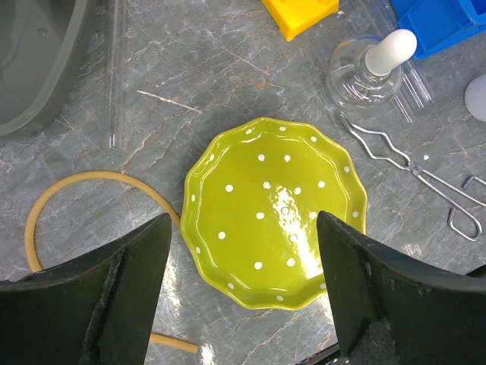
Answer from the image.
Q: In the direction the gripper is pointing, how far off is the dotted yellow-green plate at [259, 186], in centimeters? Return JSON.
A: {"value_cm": 11.7}
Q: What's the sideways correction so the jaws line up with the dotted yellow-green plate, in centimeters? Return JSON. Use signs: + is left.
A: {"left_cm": -1.4}
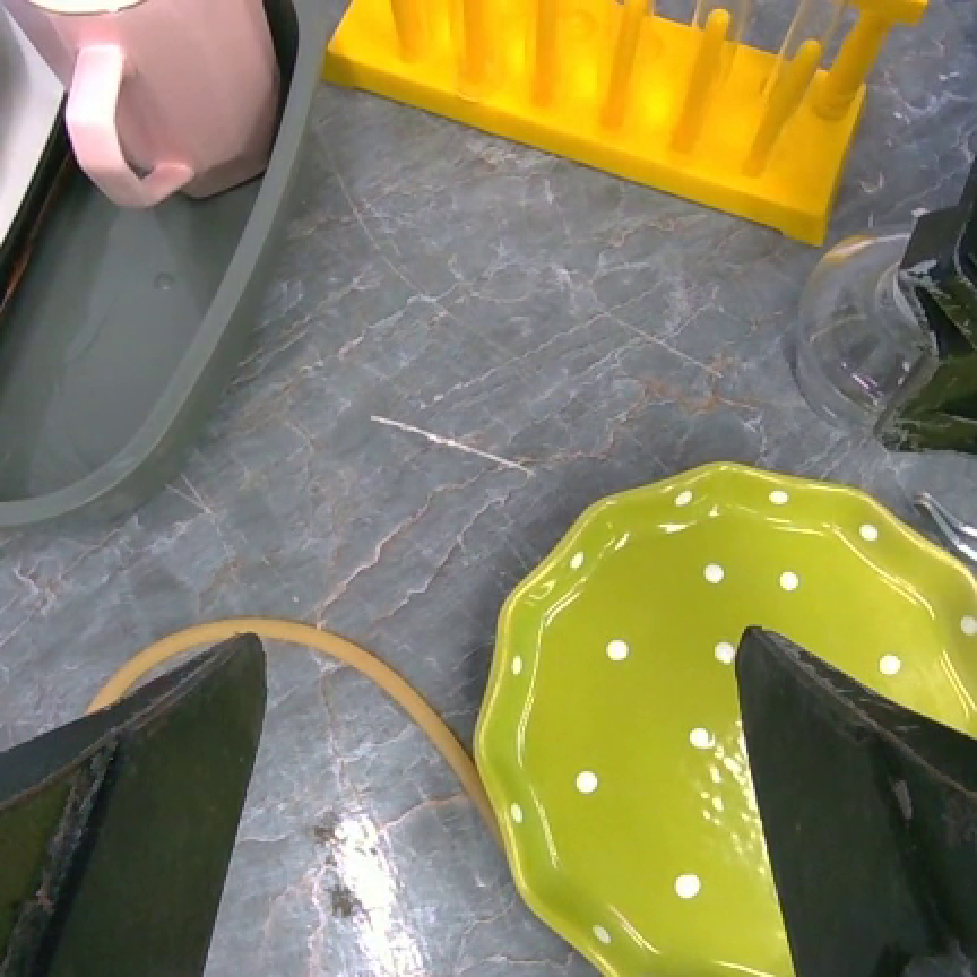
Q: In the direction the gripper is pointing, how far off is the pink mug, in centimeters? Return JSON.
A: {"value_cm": 23.8}
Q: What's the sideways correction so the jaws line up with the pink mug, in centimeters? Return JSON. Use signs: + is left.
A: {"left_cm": 11.5}
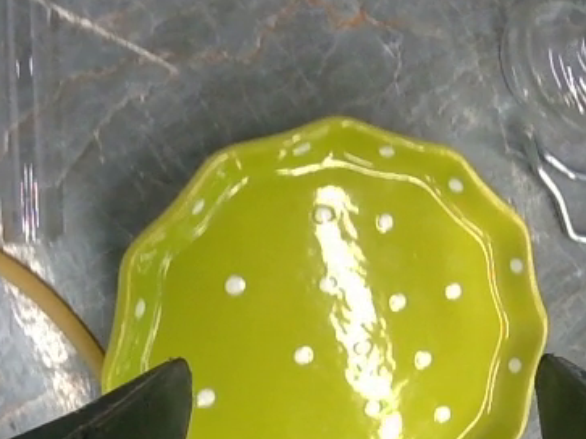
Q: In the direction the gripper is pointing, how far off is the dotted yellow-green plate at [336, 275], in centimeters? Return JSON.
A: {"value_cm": 10.1}
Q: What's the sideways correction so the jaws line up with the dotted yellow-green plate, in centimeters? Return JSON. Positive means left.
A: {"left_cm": 1.2}
